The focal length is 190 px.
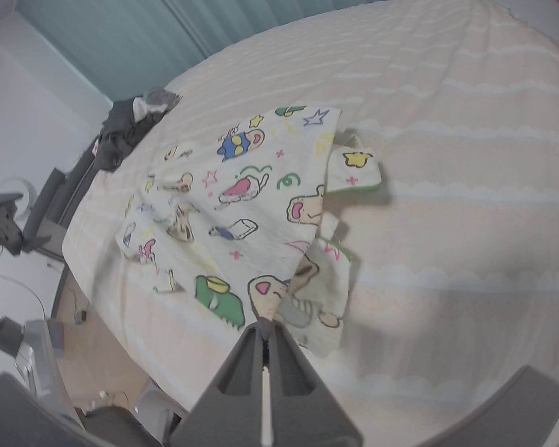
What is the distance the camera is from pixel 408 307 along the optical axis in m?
0.111

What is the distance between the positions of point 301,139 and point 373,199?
82mm

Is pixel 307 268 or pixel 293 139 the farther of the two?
pixel 293 139

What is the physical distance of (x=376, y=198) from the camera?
0.510 feet

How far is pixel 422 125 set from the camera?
0.161 metres

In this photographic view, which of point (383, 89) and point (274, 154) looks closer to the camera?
point (274, 154)

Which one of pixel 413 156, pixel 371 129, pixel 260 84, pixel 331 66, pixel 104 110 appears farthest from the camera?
pixel 104 110

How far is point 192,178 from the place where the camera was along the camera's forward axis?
21.8 cm

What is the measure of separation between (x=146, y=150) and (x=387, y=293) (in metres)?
0.661

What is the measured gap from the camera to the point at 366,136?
184 mm

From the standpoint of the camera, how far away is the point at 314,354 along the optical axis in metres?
0.115

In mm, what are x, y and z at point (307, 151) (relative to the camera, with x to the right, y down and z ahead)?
(25, -61, 153)

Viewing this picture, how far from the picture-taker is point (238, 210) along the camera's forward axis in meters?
0.165

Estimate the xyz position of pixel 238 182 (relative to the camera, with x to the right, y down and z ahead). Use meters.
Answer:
(-0.041, -0.042, 0.186)

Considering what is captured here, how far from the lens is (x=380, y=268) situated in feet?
0.427

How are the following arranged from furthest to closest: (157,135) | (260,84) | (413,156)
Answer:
(157,135), (260,84), (413,156)

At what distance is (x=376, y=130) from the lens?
0.182 meters

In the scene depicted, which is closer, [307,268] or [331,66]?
[307,268]

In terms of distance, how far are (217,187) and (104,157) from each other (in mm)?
717

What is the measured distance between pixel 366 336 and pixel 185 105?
2.451 feet

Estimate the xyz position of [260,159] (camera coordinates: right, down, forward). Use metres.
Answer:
(-0.018, -0.062, 0.178)

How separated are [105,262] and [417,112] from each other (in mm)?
579

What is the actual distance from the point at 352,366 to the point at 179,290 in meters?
0.185
